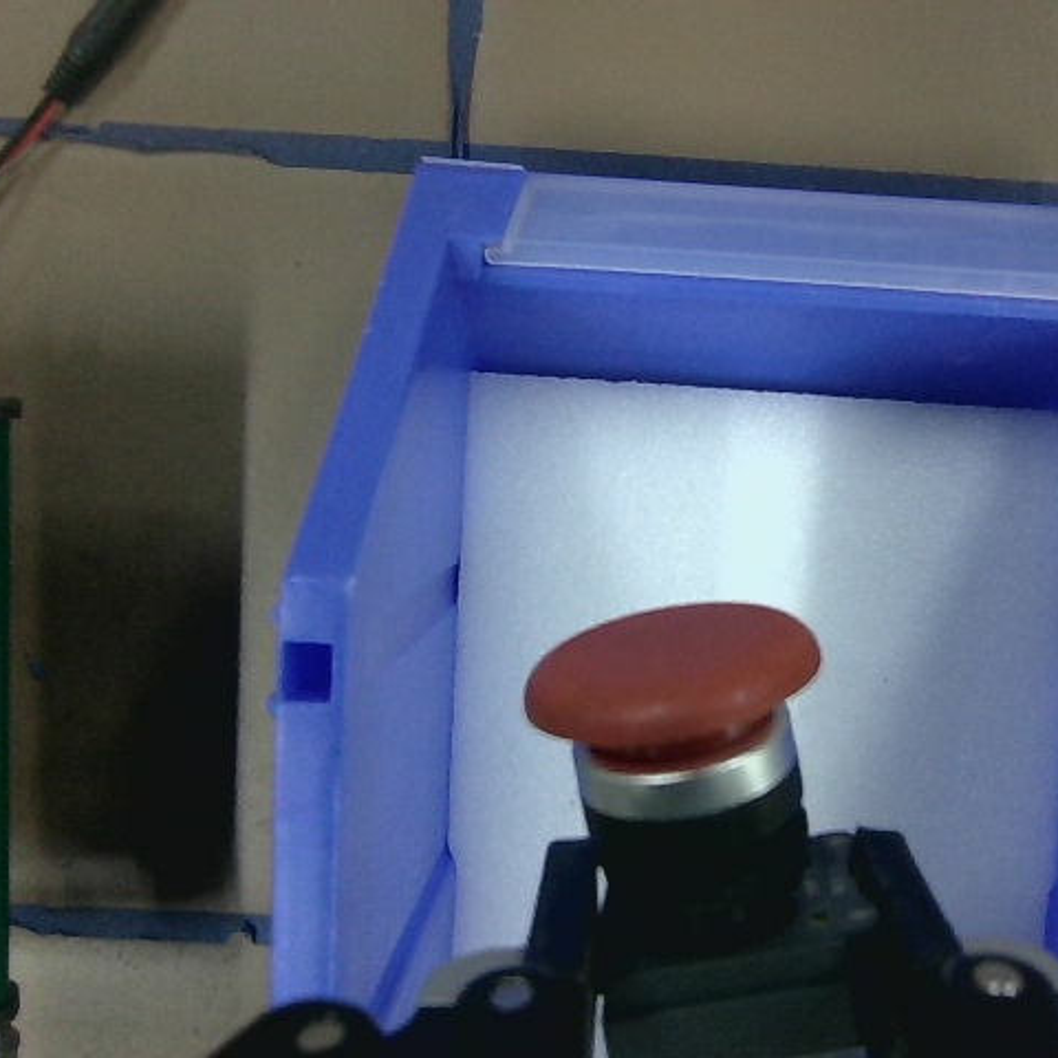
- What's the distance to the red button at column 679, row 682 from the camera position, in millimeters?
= 136
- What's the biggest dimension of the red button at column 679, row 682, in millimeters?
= 41
